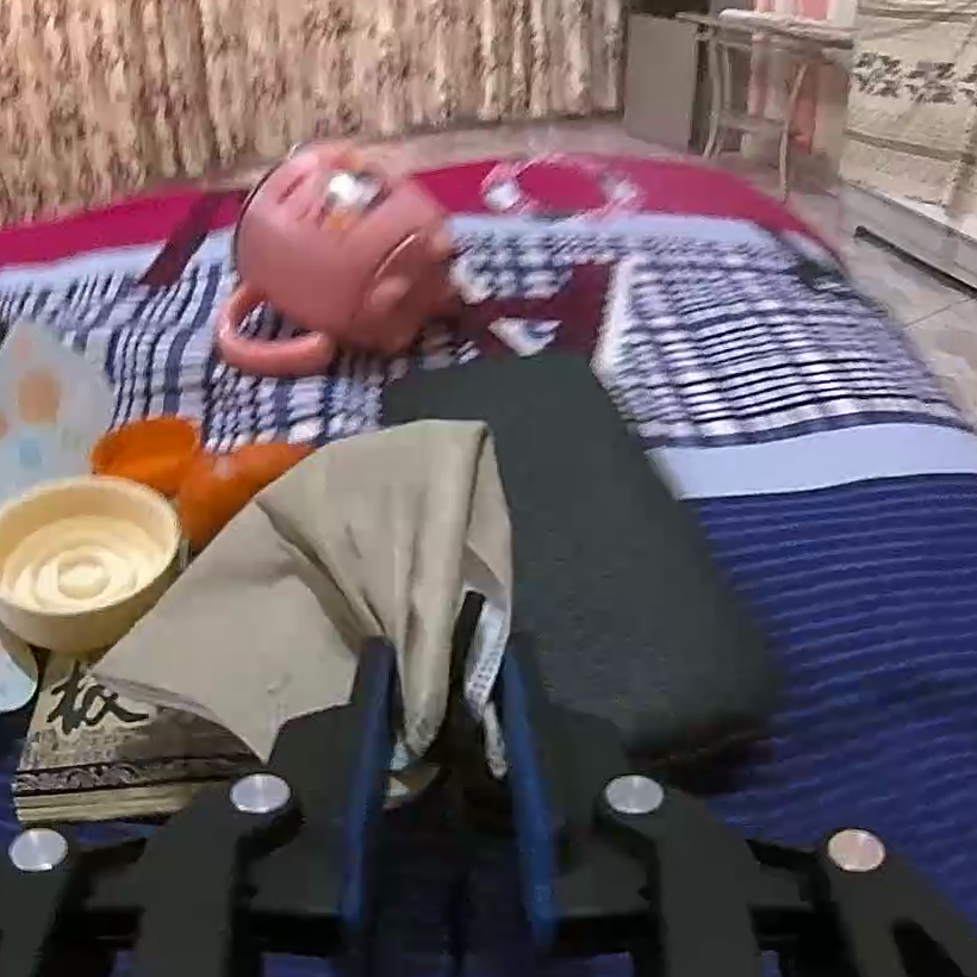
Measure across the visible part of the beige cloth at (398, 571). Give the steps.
Actual span: about 7.0 cm
Edge pixels: (241, 738), (496, 469)
Apparent span = sqrt((496 - 241)^2 + (738 - 469)^2) = 371 px
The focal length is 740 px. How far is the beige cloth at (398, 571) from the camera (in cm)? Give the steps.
Depth = focal length * actual span / apparent span = 740 * 7.0 / 371 = 14.0 cm
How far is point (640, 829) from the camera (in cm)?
6.8
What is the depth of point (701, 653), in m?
0.161
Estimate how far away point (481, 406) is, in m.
0.237
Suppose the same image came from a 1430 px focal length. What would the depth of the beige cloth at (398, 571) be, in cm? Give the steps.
Depth = focal length * actual span / apparent span = 1430 * 7.0 / 371 = 27.0 cm
